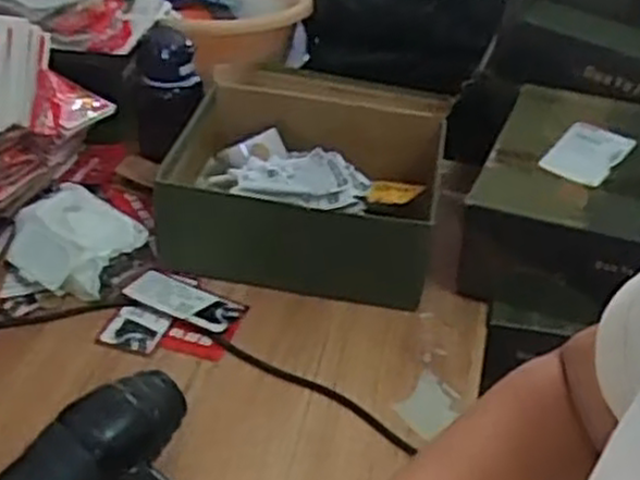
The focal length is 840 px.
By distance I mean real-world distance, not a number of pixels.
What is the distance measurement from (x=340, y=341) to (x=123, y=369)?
23.7 cm

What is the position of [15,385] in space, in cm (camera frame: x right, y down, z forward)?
(-31.1, 14.9, 85.7)

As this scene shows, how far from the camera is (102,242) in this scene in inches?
37.18

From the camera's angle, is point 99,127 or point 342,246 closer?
point 342,246

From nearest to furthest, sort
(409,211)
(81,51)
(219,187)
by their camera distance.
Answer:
1. (219,187)
2. (409,211)
3. (81,51)

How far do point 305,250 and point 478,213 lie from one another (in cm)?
19.7

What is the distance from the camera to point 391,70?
1.569 metres

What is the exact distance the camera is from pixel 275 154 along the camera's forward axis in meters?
1.025

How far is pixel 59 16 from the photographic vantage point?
117.8cm

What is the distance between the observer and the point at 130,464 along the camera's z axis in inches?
28.43

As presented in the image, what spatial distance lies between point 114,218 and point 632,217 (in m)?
0.579

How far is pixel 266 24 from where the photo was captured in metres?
1.428

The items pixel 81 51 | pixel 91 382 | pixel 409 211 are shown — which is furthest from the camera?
pixel 81 51

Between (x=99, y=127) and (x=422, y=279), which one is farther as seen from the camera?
(x=99, y=127)

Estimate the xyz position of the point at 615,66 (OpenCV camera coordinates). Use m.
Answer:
(0.390, -0.228, 1.105)

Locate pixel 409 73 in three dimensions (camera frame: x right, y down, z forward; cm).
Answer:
(16.9, -31.4, 158.3)

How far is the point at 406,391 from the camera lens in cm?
88.6

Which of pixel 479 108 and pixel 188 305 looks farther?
pixel 479 108

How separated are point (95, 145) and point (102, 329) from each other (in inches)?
13.73

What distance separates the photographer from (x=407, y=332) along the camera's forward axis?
0.966m

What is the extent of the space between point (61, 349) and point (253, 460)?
0.834 ft

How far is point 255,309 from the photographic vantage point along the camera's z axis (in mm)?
969

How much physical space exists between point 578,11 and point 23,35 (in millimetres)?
690
